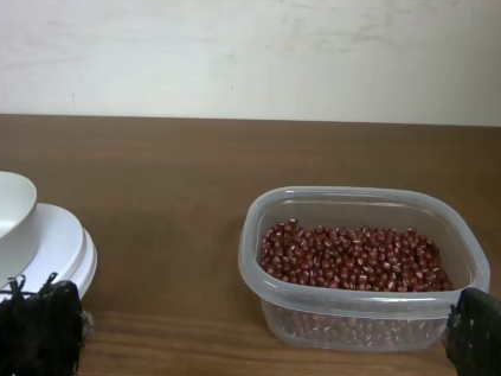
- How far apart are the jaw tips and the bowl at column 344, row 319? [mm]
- I'd put it at 161 millimeters.
